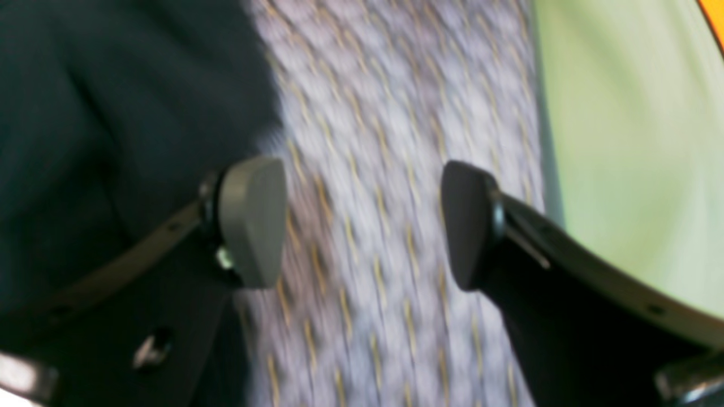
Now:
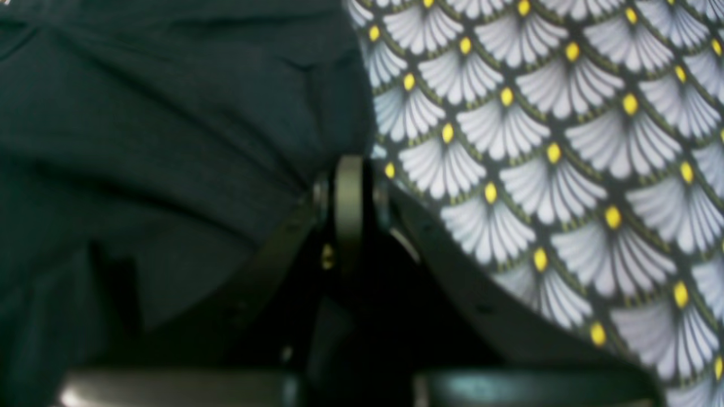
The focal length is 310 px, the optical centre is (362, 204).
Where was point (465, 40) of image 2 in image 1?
out of view
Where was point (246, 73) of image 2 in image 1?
out of view
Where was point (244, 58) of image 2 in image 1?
out of view
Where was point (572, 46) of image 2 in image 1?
out of view
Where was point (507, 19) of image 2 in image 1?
out of view
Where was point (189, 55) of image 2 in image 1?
out of view
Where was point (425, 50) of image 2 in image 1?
out of view
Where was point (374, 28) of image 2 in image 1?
out of view
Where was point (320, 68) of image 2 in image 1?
out of view
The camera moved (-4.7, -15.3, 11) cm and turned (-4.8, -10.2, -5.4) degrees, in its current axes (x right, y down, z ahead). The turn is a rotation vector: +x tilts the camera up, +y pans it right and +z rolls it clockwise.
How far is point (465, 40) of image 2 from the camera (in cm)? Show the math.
Match in image 1: out of view, so can't triangulate
Depth by eye ≈ 12.7 cm
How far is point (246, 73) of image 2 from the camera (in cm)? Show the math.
Match in image 1: out of view, so can't triangulate
Depth by eye ≈ 13.6 cm
